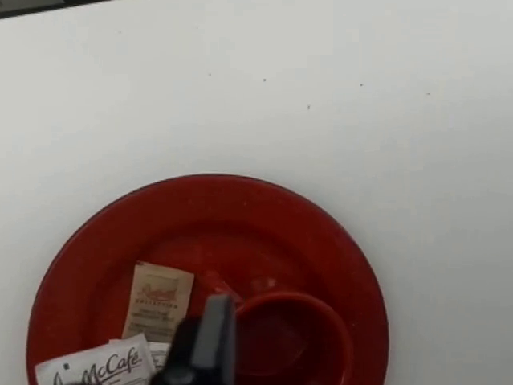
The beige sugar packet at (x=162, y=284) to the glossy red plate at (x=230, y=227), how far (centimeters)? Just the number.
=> 6.5
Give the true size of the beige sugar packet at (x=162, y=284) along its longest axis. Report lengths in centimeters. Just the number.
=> 5.8
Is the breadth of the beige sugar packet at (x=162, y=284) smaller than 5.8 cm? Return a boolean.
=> True
